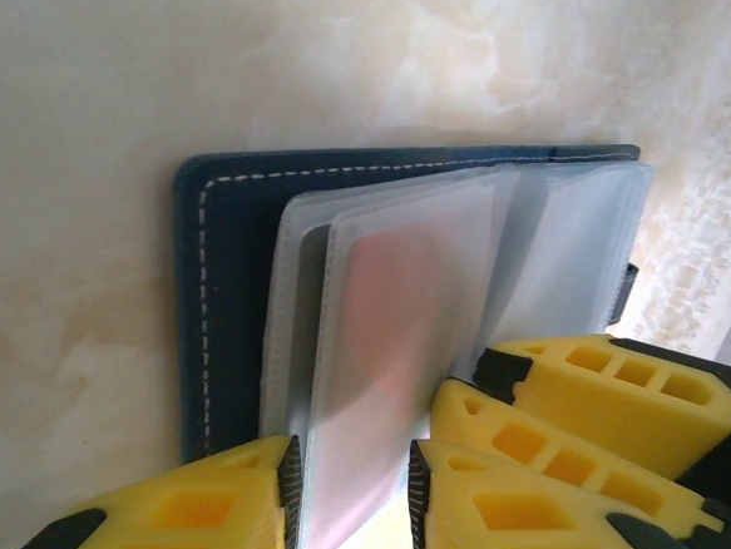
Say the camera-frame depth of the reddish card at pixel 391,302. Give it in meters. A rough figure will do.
Roughly 0.10 m.
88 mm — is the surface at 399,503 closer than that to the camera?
No.
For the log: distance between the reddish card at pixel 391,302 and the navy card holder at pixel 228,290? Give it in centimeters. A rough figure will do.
Roughly 3 cm.
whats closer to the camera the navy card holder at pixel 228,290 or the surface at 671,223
The navy card holder at pixel 228,290.
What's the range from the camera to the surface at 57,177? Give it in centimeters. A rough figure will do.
Roughly 6 cm.
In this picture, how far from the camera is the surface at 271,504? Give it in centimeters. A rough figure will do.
Roughly 7 cm.
